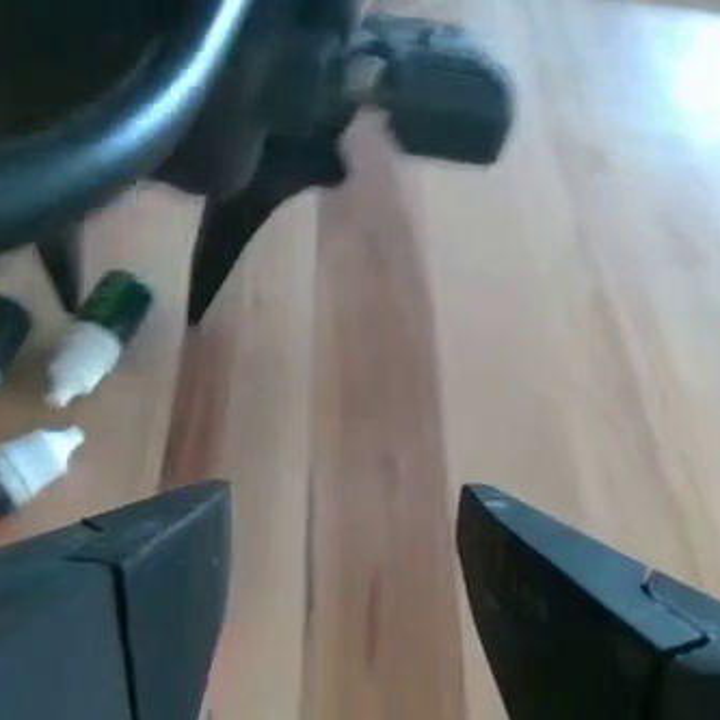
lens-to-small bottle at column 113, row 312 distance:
226mm
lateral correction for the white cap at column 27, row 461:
left
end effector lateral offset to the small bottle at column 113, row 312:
left: 68mm
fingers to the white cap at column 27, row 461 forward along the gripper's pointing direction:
78mm
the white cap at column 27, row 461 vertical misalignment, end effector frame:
down: 31mm
